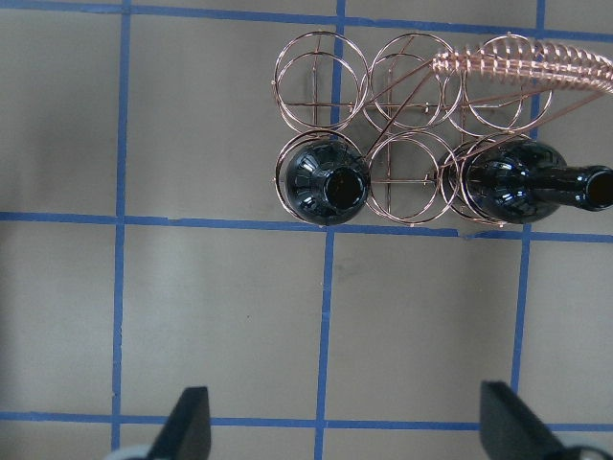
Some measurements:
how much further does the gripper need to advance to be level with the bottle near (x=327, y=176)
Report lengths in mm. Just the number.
115
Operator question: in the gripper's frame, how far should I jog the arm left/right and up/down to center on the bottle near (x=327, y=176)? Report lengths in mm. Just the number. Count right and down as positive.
(-1, -81)
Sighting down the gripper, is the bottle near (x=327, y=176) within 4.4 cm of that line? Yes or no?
no
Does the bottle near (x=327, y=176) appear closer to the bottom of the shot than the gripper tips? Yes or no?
no
